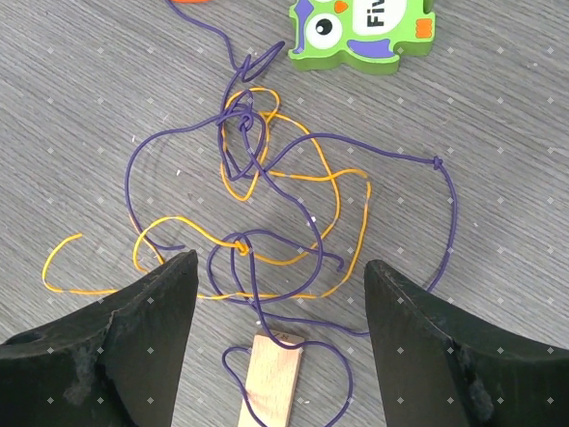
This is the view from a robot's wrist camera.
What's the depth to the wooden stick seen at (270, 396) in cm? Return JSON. {"value_cm": 21.2}
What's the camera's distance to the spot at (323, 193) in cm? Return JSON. {"value_cm": 22.2}
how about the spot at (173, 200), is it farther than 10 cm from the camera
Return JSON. {"value": true}
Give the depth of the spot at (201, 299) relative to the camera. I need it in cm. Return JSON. {"value_cm": 23.5}
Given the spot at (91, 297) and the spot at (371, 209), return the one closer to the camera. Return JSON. {"value": "spot at (371, 209)"}
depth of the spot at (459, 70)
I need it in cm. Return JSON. {"value_cm": 20.8}
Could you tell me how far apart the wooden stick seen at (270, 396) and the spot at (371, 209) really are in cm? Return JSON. {"value_cm": 10.9}
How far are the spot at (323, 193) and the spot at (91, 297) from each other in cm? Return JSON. {"value_cm": 15.1}
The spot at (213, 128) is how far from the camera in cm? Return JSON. {"value_cm": 23.4}
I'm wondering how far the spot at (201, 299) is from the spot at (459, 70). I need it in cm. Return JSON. {"value_cm": 18.2}
